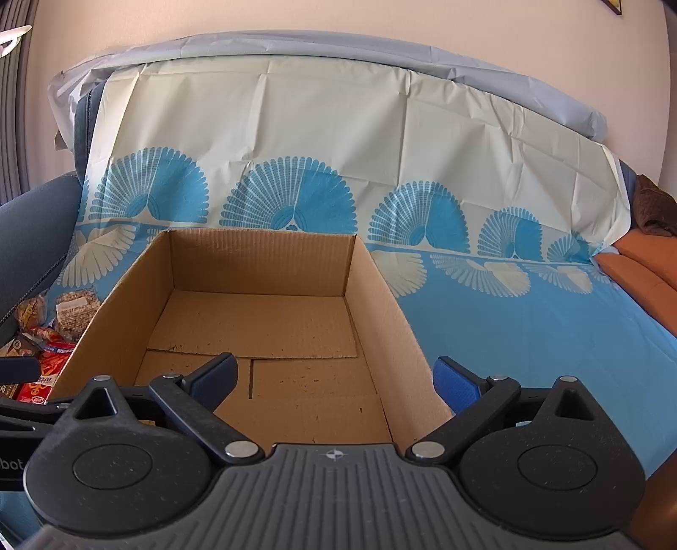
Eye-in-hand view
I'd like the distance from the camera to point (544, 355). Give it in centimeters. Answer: Approx. 45.3cm
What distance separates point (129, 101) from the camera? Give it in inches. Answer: Approx. 19.8in
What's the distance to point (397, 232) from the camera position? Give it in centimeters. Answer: Approx. 68.3cm
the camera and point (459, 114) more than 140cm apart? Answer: No
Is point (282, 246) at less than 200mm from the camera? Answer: No
